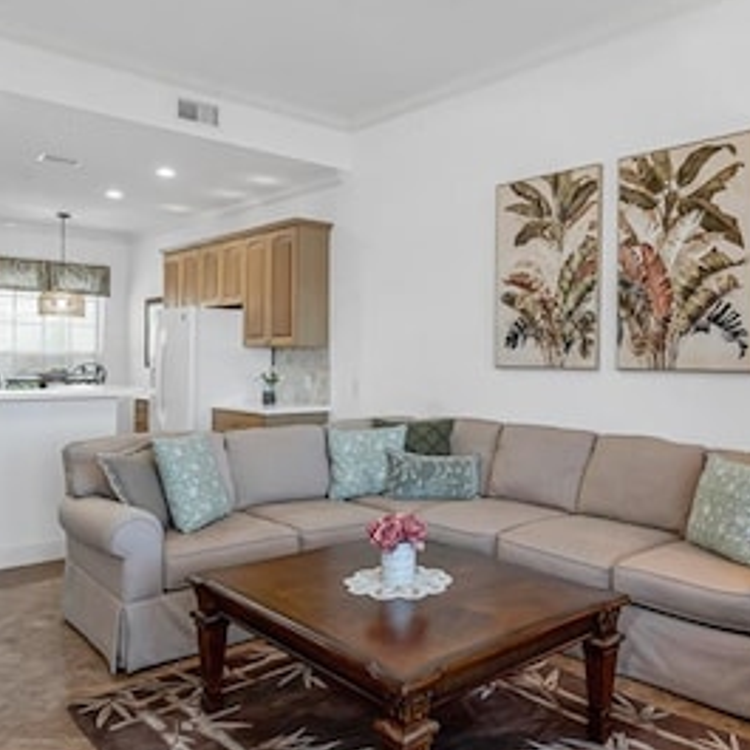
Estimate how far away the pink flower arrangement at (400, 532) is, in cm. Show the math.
Endpoints: (367, 533), (426, 529)
Real span: about 20.4 cm
Span in the image = sqrt((426 - 367)^2 + (533 - 529)^2) = 59 px
Focal length: about 730 px
Distance from the camera = focal length * real span / span in the image = 730 * 20.4 / 59 = 252.4 cm
